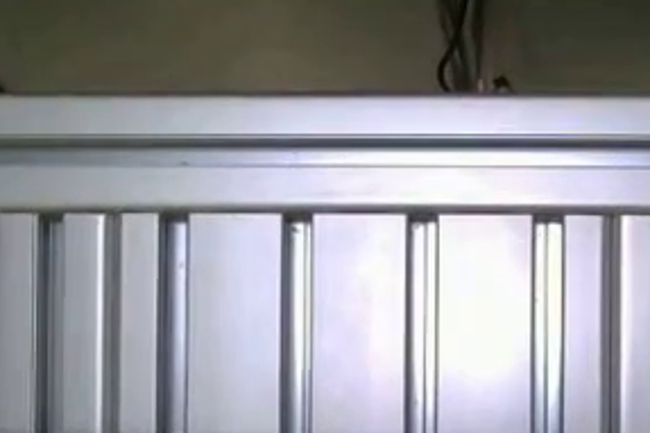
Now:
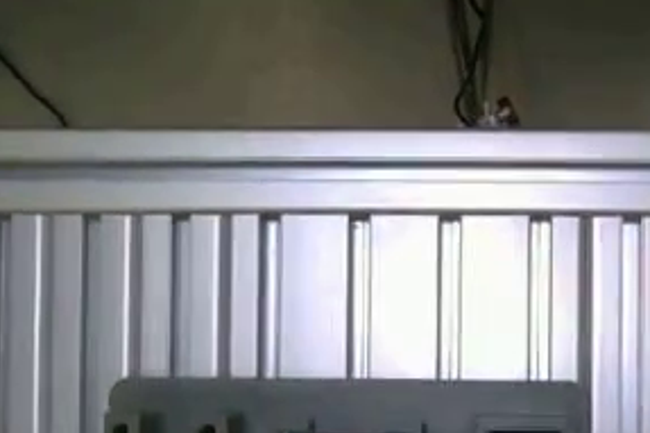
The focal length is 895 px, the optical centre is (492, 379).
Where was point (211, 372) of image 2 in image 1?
[94, 429]
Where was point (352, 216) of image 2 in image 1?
[288, 215]
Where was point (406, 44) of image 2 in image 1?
[394, 22]
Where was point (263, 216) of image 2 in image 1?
[165, 215]
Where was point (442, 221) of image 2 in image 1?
[412, 221]
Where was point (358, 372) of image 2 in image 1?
[298, 429]
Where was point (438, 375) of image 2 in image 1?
[407, 432]
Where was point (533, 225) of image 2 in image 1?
[538, 225]
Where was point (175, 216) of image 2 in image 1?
[44, 214]
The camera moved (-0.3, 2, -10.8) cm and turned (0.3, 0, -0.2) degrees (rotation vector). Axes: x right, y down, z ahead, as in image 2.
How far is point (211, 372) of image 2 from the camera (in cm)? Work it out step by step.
In image 1: (94, 429)
Lens distortion: small
With the camera's turn undone = (94, 429) rotated by (-0.3, 0, 0.2) degrees = (94, 432)
Shift in x = 94 − 211 = -117 px
Pixels from centre = 94 − 492 = -398 px
Depth = (focal length × move right − pixels from centre × move ahead) ÷ shift = (895 × (-0.3) − (-398) × (-10.8)) ÷ (-117) = (-268.5 − 4298.4) ÷ (-117) = -4566.9 ÷ (-117) = 39.0 cm
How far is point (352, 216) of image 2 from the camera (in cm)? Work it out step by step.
In image 1: (288, 215)
Lens distortion: small
With the camera's turn undone = (288, 215) rotated by (-0.3, 0, 0.2) degrees = (289, 219)
Shift in x = 289 − 352 = -63 px
Pixels from centre = 289 − 492 = -203 px
Depth = (focal length × move right − pixels from centre × move ahead) ÷ shift = (895 × (-0.3) − (-203) × (-10.8)) ÷ (-63) = (-268.5 − 2192.4) ÷ (-63) = -2460.9 ÷ (-63) = 39.1 cm
